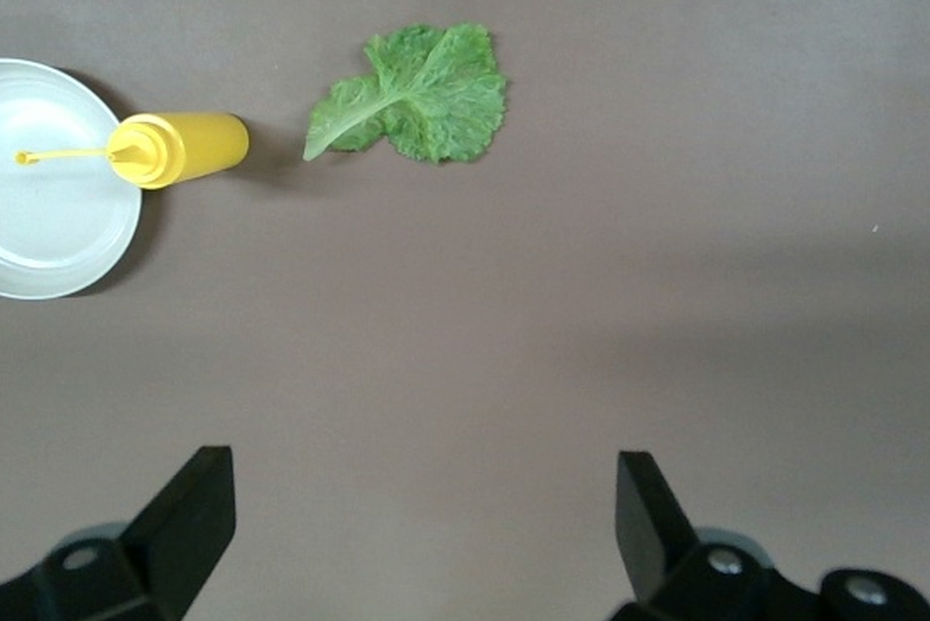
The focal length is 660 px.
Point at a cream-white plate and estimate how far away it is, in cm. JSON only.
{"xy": [24, 232], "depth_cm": 55.7}
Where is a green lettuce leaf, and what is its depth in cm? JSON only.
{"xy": [433, 93], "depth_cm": 52.4}
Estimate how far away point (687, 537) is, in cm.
11.5
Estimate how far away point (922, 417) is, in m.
0.593
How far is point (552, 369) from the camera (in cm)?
58.4
